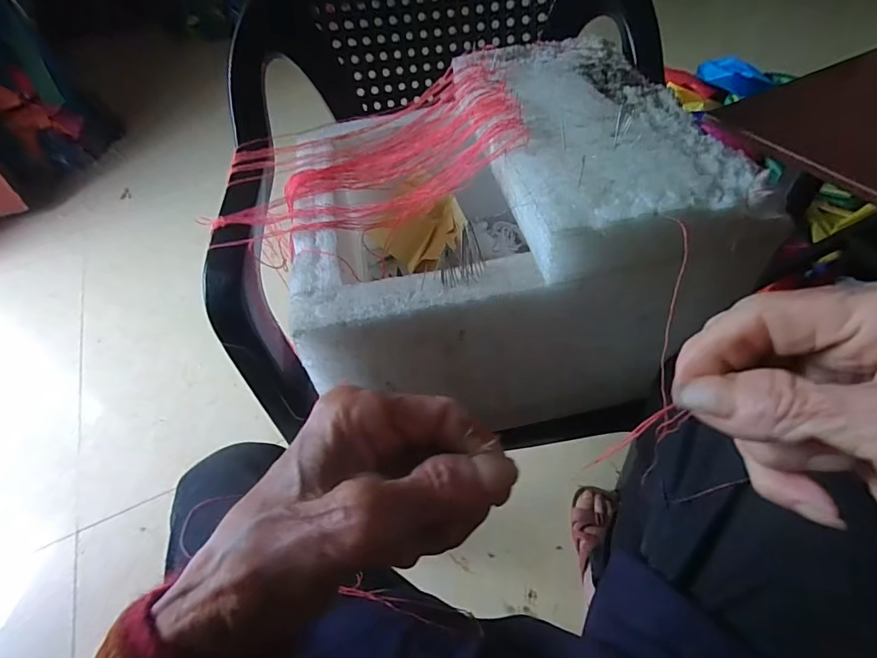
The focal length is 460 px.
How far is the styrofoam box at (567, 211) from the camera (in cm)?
41.0
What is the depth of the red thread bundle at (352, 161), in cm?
41.9
